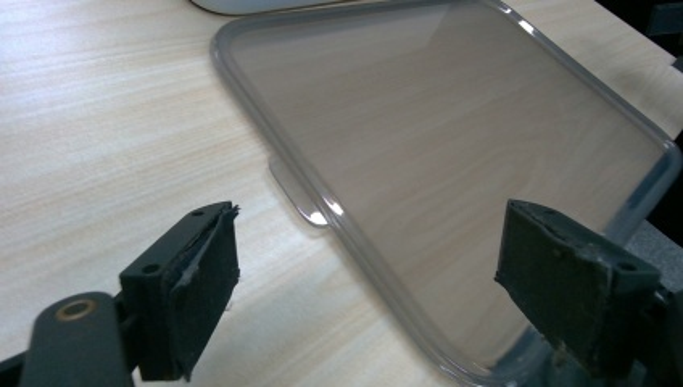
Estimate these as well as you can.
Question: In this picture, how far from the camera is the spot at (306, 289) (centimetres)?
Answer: 14.2 centimeters.

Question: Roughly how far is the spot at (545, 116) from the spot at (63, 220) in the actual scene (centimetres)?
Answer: 32.5 centimeters.

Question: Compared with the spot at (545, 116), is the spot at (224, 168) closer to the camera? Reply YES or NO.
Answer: YES.

